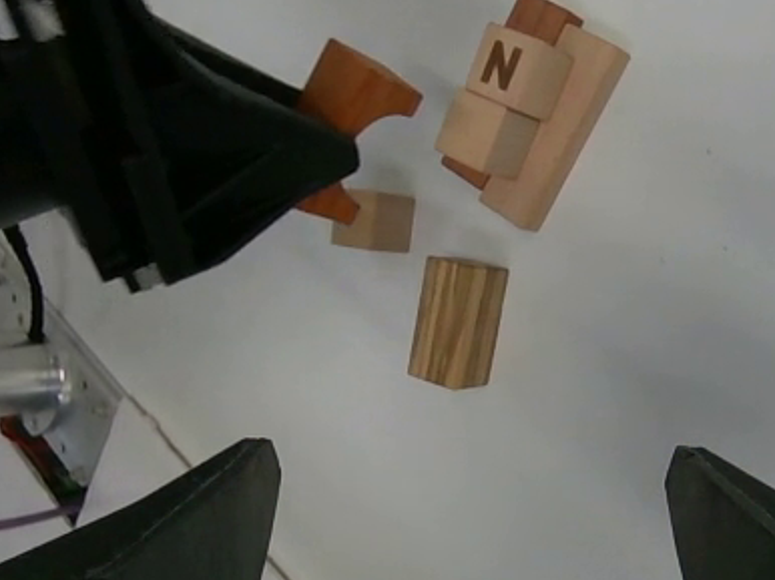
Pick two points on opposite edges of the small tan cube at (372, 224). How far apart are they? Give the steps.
Actual size: about 3.0 cm
Endpoints: (369, 250), (378, 190)
Size in the image = sqrt((378 - 369)^2 + (250 - 190)^2) = 61 px
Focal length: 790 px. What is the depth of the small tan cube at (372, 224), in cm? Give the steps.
Depth = focal length * actual size / size in the image = 790 * 3.0 / 61 = 38.9 cm
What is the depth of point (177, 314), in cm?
53.2
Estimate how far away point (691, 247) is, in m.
0.34
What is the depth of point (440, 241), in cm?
40.8
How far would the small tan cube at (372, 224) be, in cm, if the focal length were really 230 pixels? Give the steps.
Depth = focal length * actual size / size in the image = 230 * 3.0 / 61 = 11.3 cm
